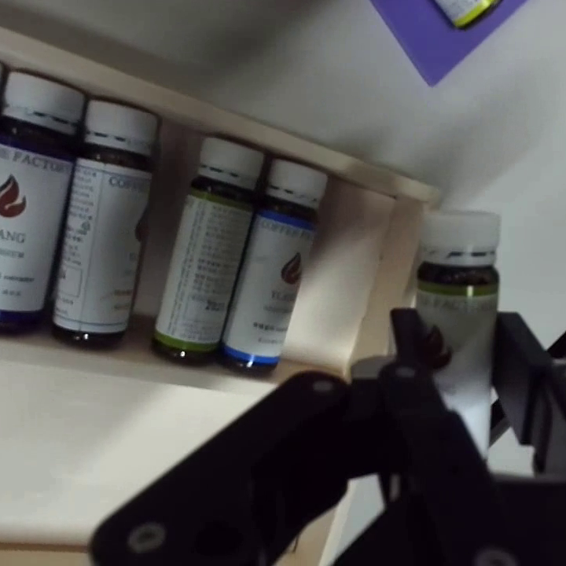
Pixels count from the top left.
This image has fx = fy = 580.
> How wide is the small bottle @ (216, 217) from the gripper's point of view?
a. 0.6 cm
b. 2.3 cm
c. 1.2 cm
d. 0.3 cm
b. 2.3 cm
